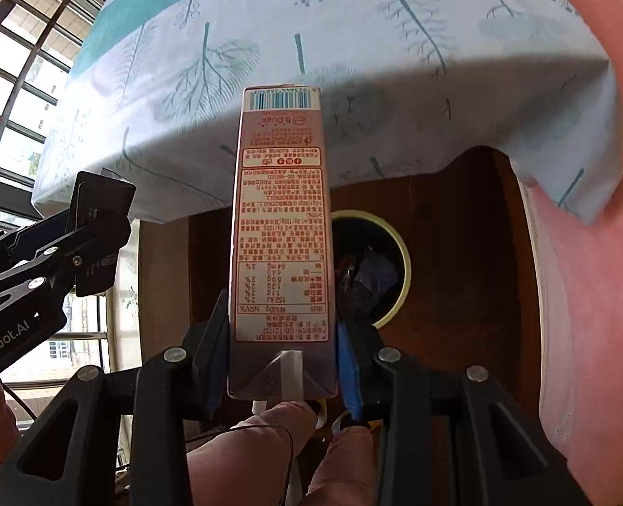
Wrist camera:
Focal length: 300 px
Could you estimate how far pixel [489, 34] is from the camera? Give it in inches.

5.0 inches

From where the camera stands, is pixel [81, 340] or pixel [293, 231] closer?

pixel [293, 231]

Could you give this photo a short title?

Gripper Holding a Carton

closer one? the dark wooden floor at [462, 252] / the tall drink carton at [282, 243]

the tall drink carton

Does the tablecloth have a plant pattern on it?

Yes, leafy sprigs.

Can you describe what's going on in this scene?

A black gripper holds a tall pink carton with printed text and a barcode, seen from above. Behind it are a table covered with a pale leaf-print cloth and a round bin on a dark brown floor. Someone's bare legs show at the bottom, and there are barred windows on the left.

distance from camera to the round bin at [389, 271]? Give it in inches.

26.6 inches

